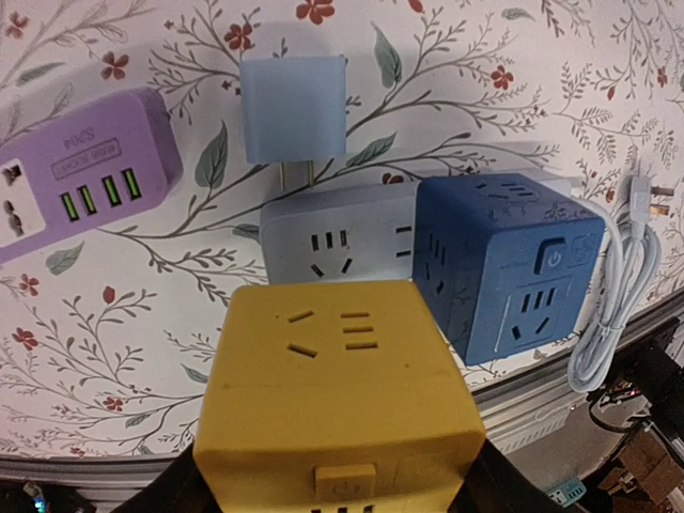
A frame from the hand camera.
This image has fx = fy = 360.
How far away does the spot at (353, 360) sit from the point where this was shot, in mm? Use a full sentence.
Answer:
The spot at (353, 360) lies at roughly 80 mm from the camera.
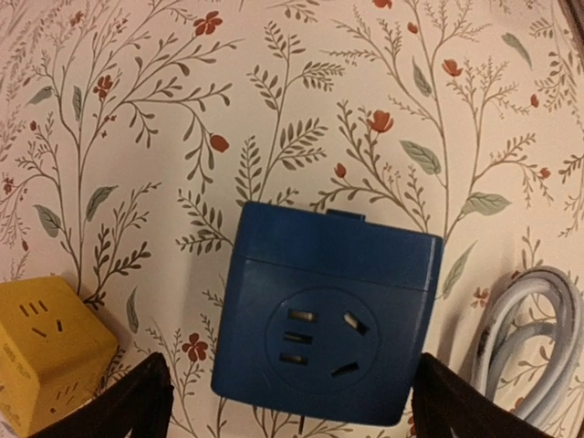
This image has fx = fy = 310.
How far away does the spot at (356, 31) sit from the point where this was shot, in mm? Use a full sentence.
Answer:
The spot at (356, 31) lies at roughly 148 mm from the camera.
